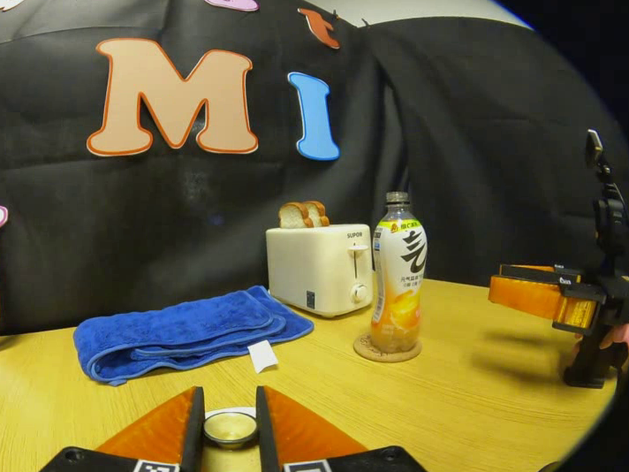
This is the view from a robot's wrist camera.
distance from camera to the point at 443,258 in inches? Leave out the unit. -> 32.1
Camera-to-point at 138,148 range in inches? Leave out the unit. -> 15.9
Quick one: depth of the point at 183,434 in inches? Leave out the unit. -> 3.0
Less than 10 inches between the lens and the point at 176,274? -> nope
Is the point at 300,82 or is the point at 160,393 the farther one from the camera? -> point at 300,82
